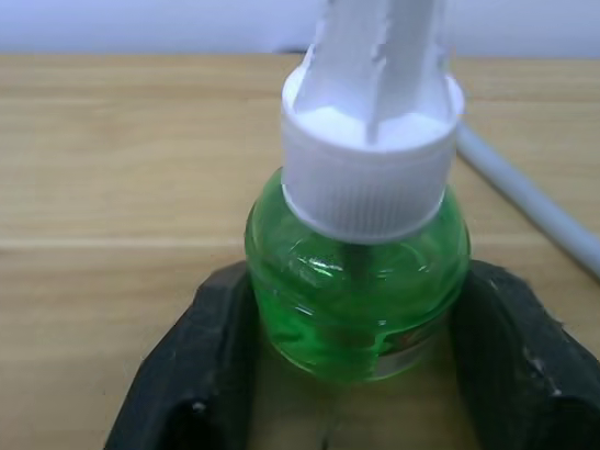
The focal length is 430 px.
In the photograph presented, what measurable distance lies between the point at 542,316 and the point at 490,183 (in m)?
0.071

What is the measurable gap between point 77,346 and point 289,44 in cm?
16.3

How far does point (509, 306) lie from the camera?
0.067 meters

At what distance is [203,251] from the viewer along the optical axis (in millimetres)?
112

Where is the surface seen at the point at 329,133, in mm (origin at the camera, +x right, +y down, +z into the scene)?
(4, -12, 56)

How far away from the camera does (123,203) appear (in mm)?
124

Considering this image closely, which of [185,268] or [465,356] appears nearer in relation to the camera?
[465,356]

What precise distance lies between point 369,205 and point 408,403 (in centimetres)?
4.5

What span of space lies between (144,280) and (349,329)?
6.0 centimetres

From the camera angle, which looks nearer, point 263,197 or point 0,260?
point 263,197

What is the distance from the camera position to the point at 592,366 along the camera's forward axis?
0.197ft

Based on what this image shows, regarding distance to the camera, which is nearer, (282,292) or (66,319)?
(282,292)

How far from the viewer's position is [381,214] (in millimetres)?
60

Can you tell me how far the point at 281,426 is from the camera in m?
0.082

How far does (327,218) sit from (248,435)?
0.140 feet

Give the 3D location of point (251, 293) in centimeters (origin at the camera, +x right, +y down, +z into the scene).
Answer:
(-0.9, 1.3, 8.1)

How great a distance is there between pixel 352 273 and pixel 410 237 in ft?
0.035

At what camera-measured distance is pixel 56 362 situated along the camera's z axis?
9.4 centimetres

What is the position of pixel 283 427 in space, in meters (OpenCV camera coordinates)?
(-0.003, 0.039, 0.083)

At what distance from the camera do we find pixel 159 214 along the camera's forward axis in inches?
4.76

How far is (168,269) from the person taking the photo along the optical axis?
0.109m
